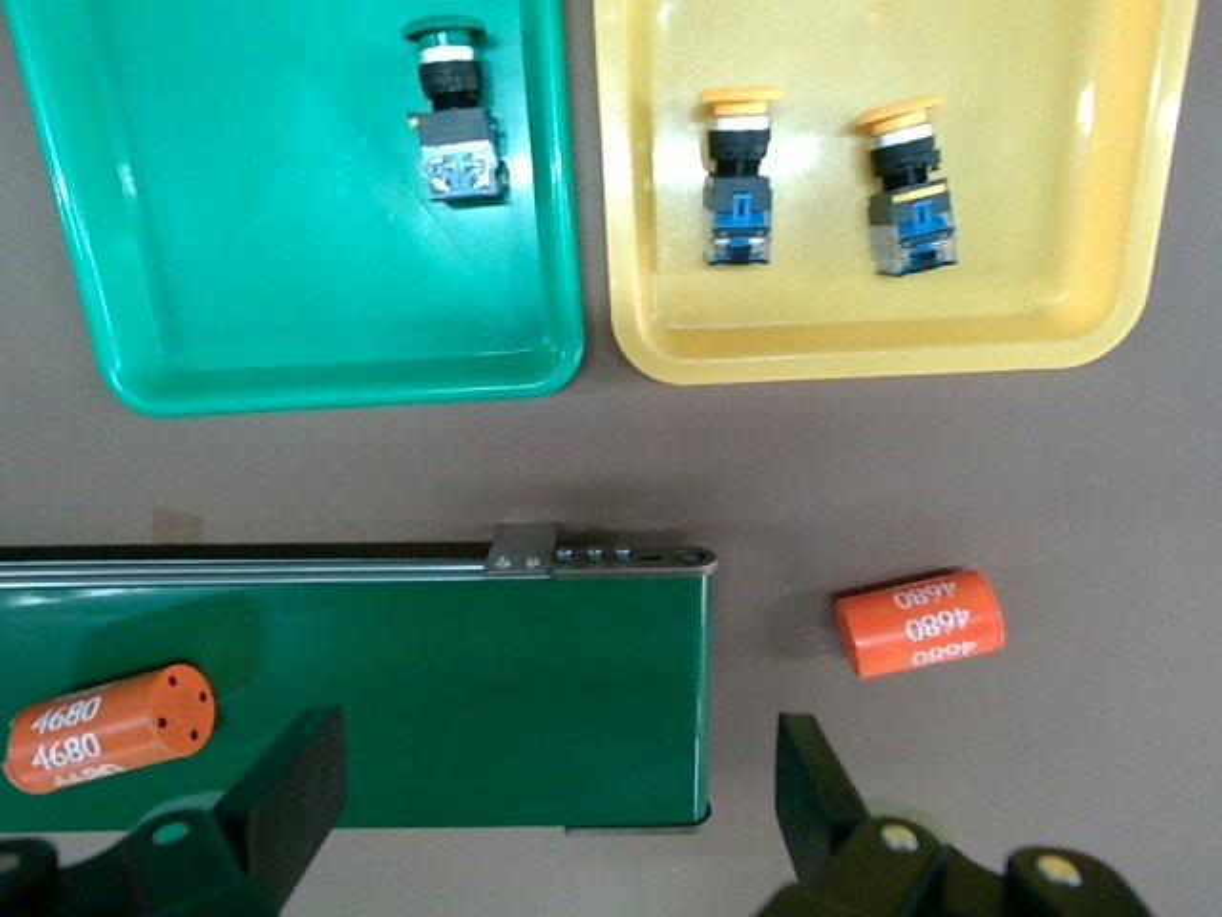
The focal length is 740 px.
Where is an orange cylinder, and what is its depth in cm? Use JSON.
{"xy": [155, 717], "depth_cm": 35.2}
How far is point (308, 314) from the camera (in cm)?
39.4
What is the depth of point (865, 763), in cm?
47.1
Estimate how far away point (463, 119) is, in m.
0.341
